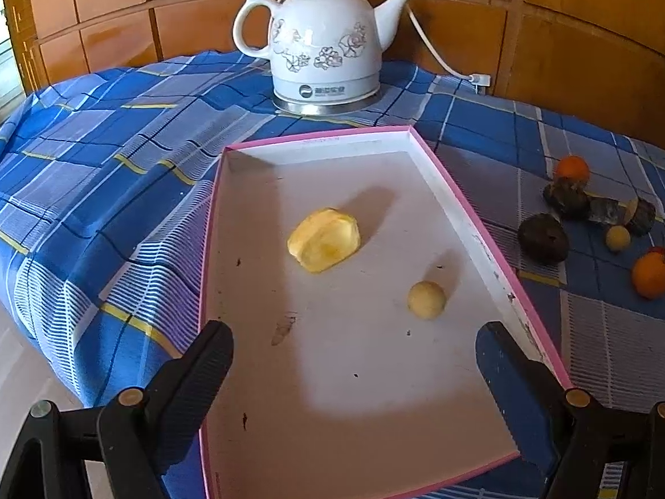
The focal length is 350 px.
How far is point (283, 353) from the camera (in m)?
0.20
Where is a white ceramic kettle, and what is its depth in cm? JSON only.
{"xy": [327, 36], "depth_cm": 36.4}
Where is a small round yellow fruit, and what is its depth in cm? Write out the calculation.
Position in the image: (425, 296)
Opposite edges: (420, 318), (432, 282)
Size in the image = √((432 - 420)² + (318 - 282)²) = 38 px
Physical size ≈ 2.3 cm
Distance = focal length · physical size / size in the image = 350 · 2.3 / 38 = 21.2 cm
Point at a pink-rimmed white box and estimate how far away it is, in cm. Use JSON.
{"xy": [346, 404], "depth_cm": 17.4}
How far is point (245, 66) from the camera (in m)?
0.58
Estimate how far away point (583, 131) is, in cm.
43.8
